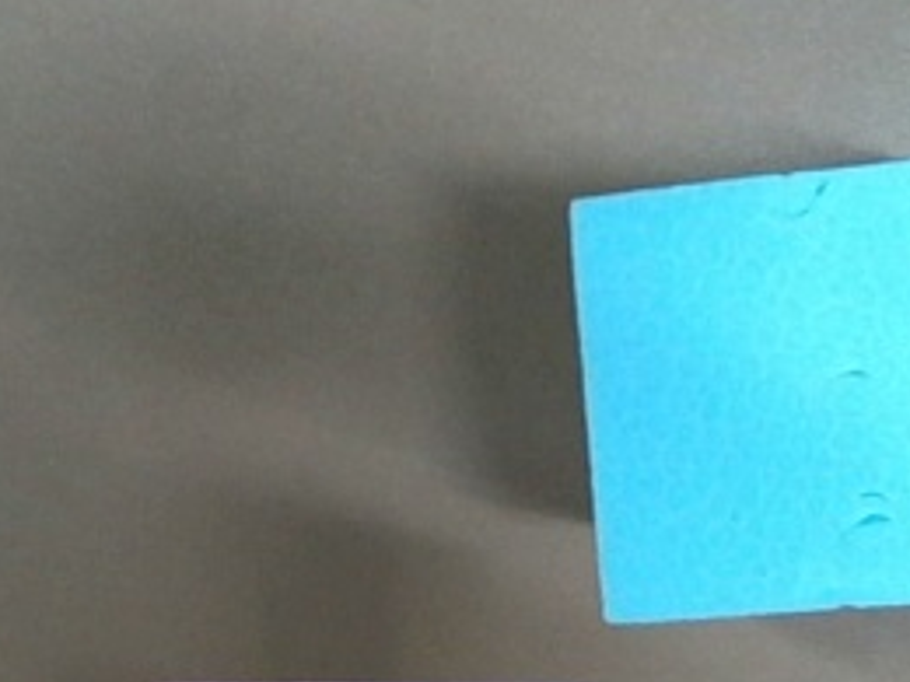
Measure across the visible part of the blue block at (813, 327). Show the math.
Physical span: about 5.7 cm
Edges: (802, 172), (833, 608)
Span in the image = sqrt((833 - 802)^2 + (608 - 172)^2) = 437 px
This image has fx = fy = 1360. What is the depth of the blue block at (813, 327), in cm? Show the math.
Distance = focal length * physical span / span in the image = 1360 * 5.7 / 437 = 17.7 cm
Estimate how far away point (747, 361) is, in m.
0.176
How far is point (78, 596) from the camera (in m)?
0.268
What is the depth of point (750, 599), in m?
0.183
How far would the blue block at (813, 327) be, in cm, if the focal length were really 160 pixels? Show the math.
Distance = focal length * physical span / span in the image = 160 * 5.7 / 437 = 2.1 cm
